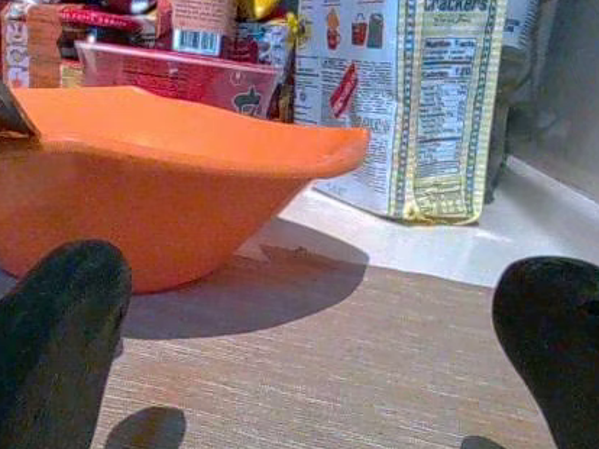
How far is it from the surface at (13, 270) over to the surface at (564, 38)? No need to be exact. A straight line from the surface at (13, 270) to the surface at (564, 38) would be 43 cm long.
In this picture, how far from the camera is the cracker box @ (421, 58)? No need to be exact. The range from the camera to the cracker box @ (421, 58) is 34 cm.
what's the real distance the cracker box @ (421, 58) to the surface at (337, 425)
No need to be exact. The direct distance between the cracker box @ (421, 58) and the surface at (337, 425) works out to 25 cm.
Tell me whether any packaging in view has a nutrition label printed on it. Yes, one package does.
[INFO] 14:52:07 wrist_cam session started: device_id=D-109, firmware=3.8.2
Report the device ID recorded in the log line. D-109
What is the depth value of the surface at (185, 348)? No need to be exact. The surface at (185, 348) sits 17 cm from the camera.
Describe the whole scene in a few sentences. An orange bowl sits on the left, casting a shadow over a woven-looking mat on a white surface. Behind it are a crackers package with a nutrition label and a cluster of other packaged items. Two dark gripper fingers reach in from the lower left and lower right.
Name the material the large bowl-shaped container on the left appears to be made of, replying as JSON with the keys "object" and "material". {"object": "bowl", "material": "plastic"}
